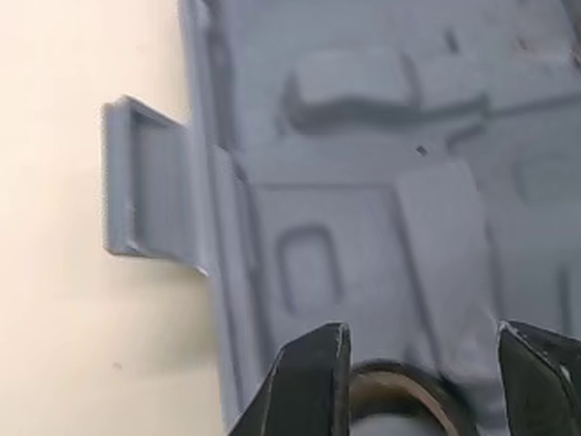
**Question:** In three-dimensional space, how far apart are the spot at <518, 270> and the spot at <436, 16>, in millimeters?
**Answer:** 81 millimeters

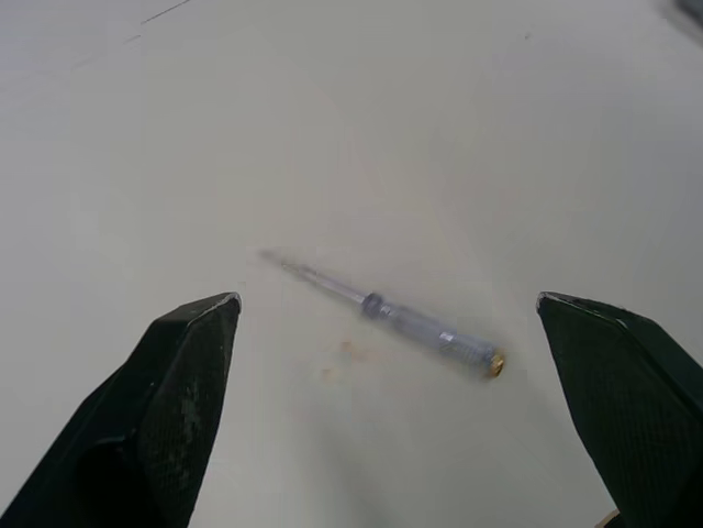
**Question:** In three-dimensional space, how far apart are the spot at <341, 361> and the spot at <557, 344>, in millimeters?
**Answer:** 118 millimeters

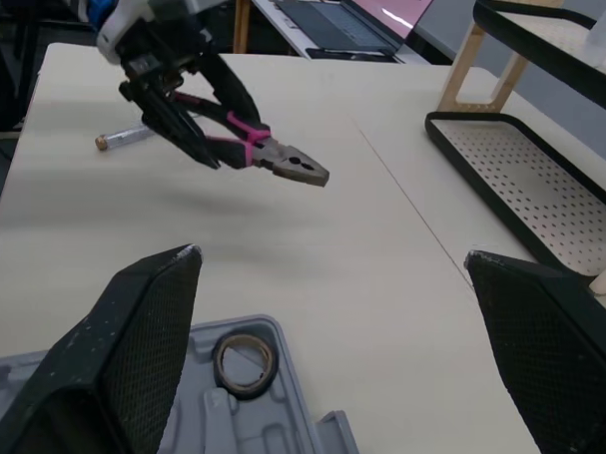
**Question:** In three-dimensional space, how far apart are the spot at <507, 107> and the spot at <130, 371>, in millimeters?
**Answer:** 732 millimeters

